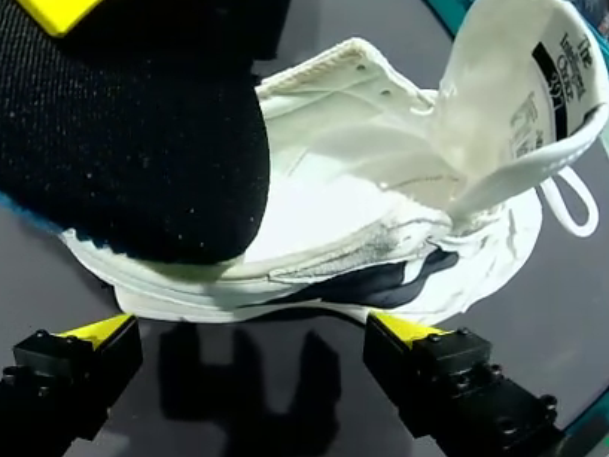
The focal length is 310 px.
the spot at pixel x=21, y=243 z distance from camera (mm) ... 153
estimated depth of the spot at pixel x=173, y=219 (mm) ... 62
closer: the spot at pixel x=413, y=54 or the spot at pixel x=256, y=356 ... spot at pixel x=256, y=356
the spot at pixel x=492, y=249 depth value (mm) ... 150
